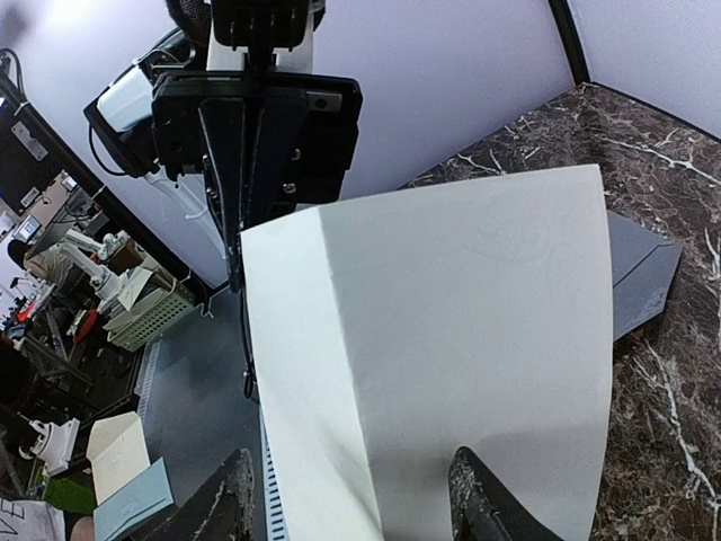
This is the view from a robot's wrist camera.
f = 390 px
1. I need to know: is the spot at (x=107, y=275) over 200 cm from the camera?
No.
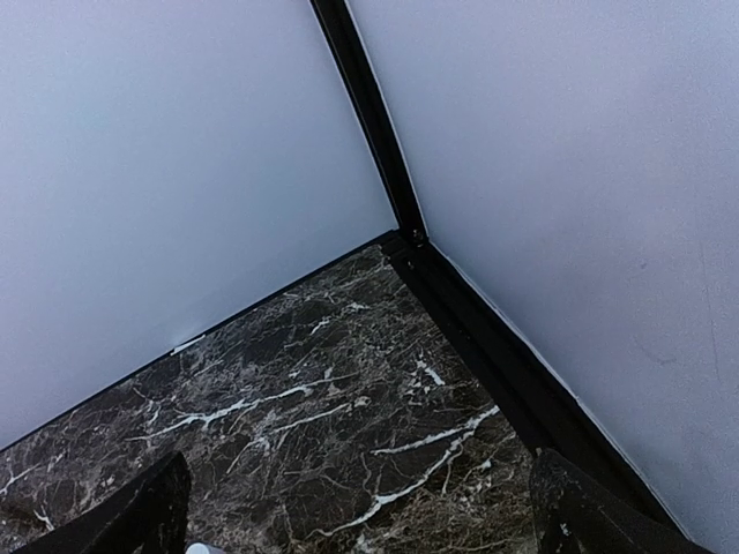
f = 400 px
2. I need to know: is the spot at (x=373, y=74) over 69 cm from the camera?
No.
